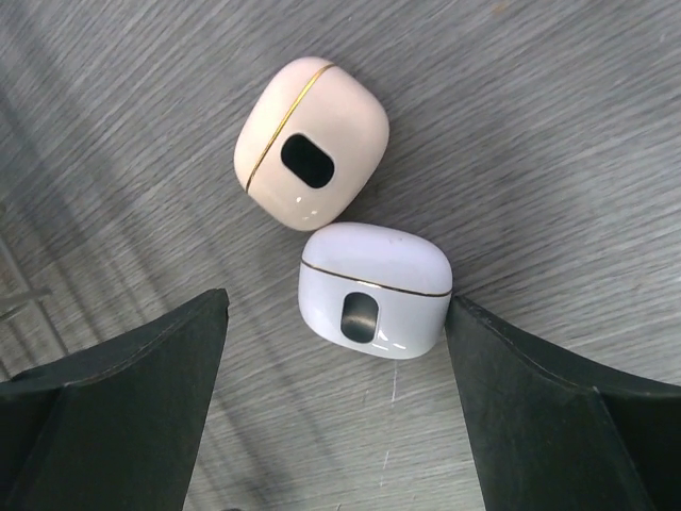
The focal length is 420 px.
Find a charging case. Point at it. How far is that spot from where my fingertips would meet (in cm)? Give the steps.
Where the fingertips would meet: at (334, 305), depth ≈ 14.9 cm
Charging case: at (313, 137), depth ≈ 12.9 cm
Ahead = object depth − fingertip depth = 12.9 − 14.9 = -2.0 cm
Right of the fingertips ≈ -0.6 cm
Down from the fingertips ≈ -5.4 cm
Distance = √(ahead² + right² + down²) = √((-2.0)² + (-0.6)² + (-5.4)²) = 5.8 cm
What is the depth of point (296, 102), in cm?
12.8
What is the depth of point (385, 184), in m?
0.149
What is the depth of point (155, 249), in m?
0.194
